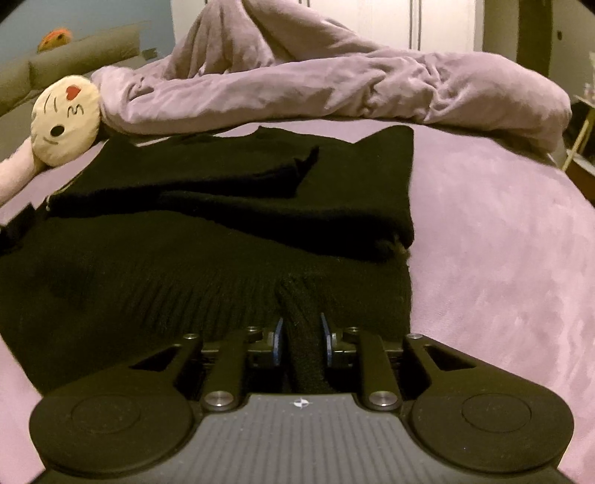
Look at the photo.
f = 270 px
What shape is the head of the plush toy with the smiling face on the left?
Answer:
Round
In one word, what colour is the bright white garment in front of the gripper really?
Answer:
Black
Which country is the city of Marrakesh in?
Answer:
Marrakesh is in Morocco.
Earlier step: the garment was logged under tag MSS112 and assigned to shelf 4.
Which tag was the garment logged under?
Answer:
The garment was logged under tag MSS112.
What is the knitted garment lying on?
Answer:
A bed with a mauve cover
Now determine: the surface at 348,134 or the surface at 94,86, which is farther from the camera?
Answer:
The surface at 94,86.
